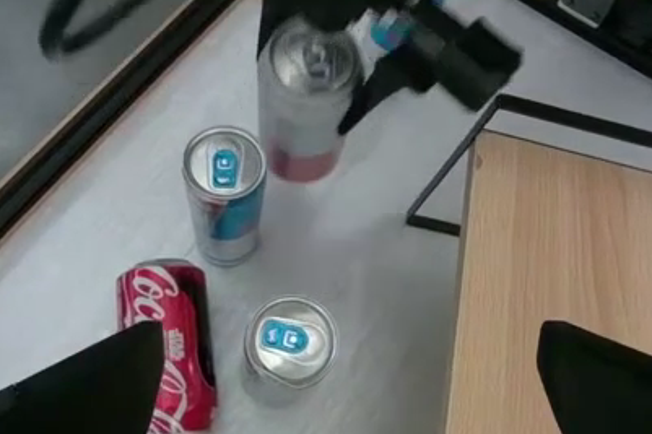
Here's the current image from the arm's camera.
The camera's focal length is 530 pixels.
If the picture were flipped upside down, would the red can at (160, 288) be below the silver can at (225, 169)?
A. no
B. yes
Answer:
A
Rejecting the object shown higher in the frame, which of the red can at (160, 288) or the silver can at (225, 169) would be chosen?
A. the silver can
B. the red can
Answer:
B
